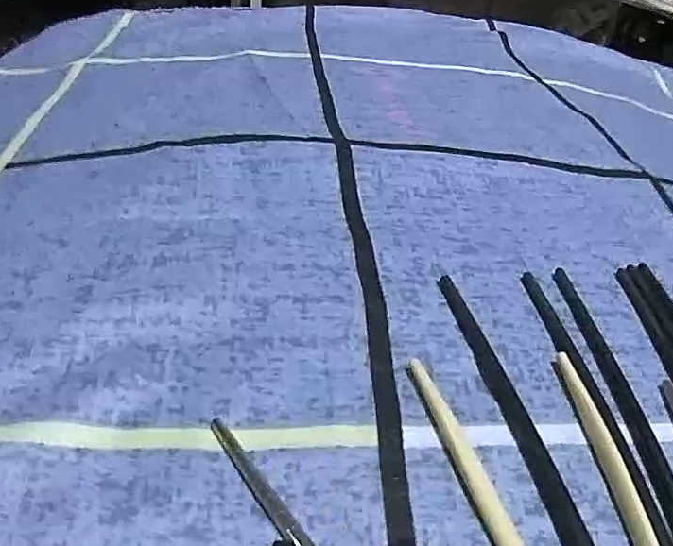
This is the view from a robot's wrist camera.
For this image, determine the depth of the cloth-covered table located at (x=63, y=288). Report lengths in centimeters. Format: JSON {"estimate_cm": 17.9}
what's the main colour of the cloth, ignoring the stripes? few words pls Blue, slightly purplish
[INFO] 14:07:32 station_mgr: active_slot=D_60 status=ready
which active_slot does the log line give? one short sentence The active slot is D_60.
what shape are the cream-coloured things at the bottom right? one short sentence They are long, thin sticks that narrow towards the tip.
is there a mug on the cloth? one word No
How far would I have to move to get from the metal chopstick located at (x=270, y=496) to point (x=487, y=229) in a straight line, in centimeters? Format: JSON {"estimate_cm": 14.2}
How much distance separates the camera from the metal chopstick located at (x=270, y=496), in centimeters? Format: JSON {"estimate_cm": 12.8}
